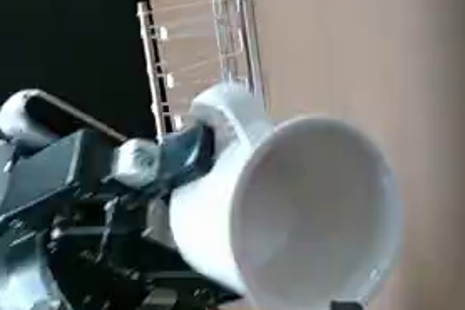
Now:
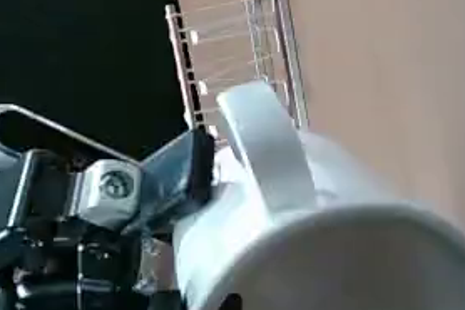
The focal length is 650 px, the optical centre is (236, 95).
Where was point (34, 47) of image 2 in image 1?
[9, 36]
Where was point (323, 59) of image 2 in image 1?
[282, 59]
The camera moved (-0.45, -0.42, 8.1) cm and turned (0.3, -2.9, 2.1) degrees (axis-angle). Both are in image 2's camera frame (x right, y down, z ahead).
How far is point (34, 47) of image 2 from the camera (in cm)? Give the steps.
Match in image 1: (9, 36)
Lens distortion: small
Corrected for the turn = (9, 36) rotated by (-0.3, 2.9, -2.1) degrees = (43, 48)
Parallax in x = 43 - 34 = 9 px, too small to triangulate
Depth by eye ≈ 139.5 cm
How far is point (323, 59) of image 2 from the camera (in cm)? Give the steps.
Match in image 1: (282, 59)
Lens distortion: small
Corrected for the turn = (282, 59) rotated by (-0.3, 2.9, -2.1) degrees = (314, 60)
Parallax in x = 314 - 323 = -9 px, too small to triangulate
Depth by eye ≈ 96.2 cm
